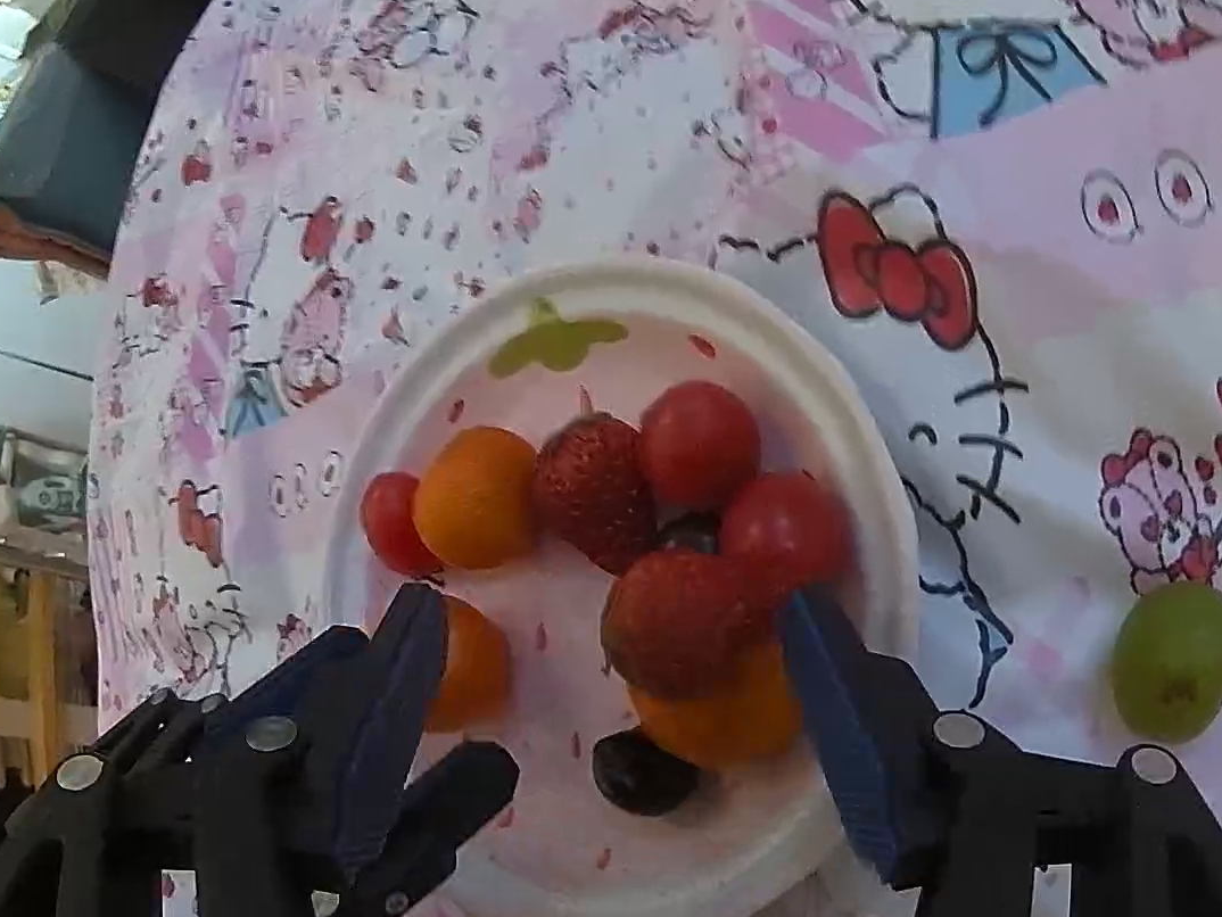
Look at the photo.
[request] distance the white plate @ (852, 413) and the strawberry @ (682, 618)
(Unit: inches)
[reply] approx 2.3 inches
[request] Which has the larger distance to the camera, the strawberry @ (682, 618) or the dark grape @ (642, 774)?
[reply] I think the dark grape.
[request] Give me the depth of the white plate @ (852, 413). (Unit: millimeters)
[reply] The white plate @ (852, 413) sits about 149 millimeters away.
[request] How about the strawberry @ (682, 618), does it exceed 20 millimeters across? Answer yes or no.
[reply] Yes.
